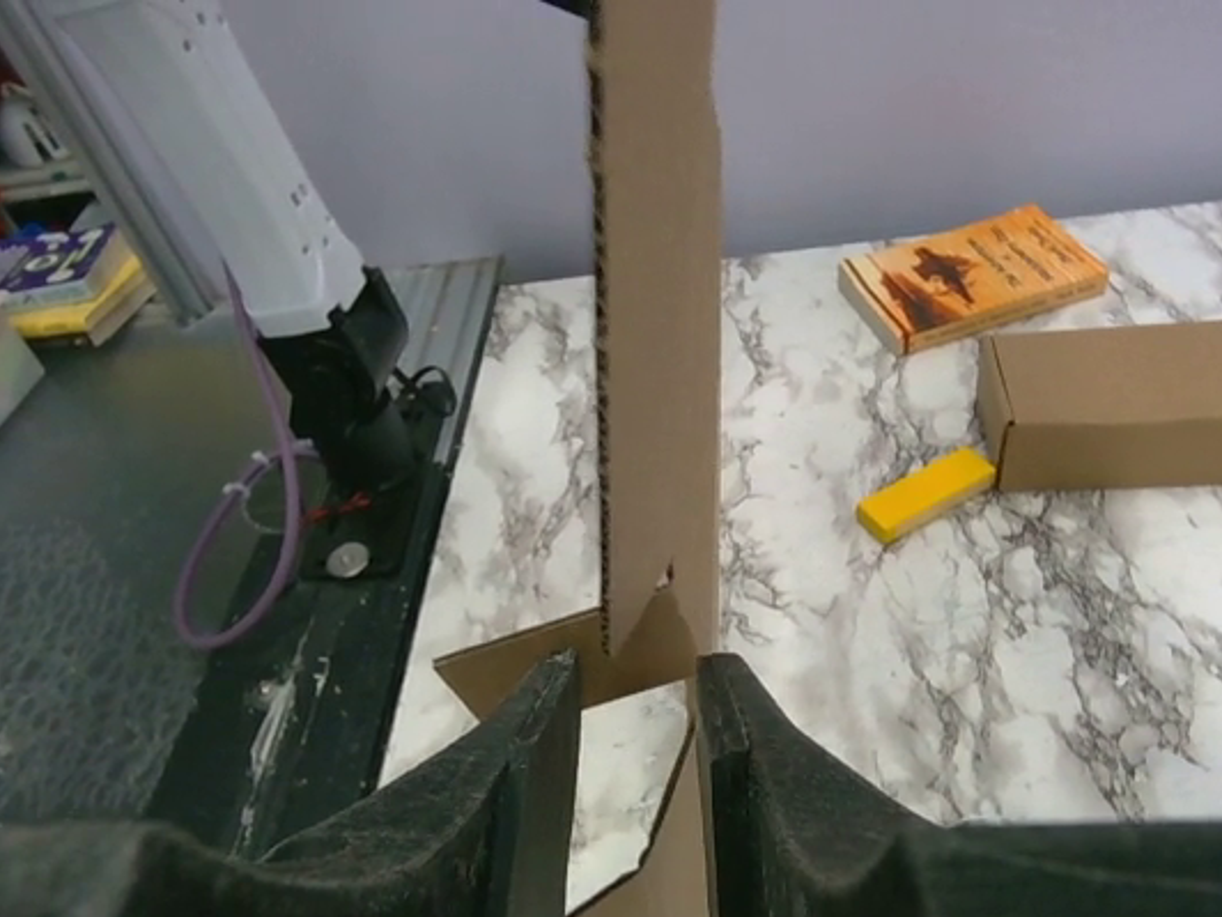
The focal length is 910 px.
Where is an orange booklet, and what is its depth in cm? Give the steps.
Pixel: (1000, 270)
Edge pixels: (859, 311), (1080, 246)
Size in the image = √((1080 − 859)² + (311 − 246)²) = 230 px
True size ≈ 17.9 cm
Depth = focal length × true size / size in the image = 910 × 17.9 / 230 = 70.8 cm
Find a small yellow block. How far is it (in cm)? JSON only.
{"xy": [958, 476], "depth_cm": 55.9}
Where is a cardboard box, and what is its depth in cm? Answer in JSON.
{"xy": [1193, 403], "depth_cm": 52.3}
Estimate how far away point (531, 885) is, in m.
0.095
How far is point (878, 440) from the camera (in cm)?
61.3
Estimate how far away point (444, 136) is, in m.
0.766
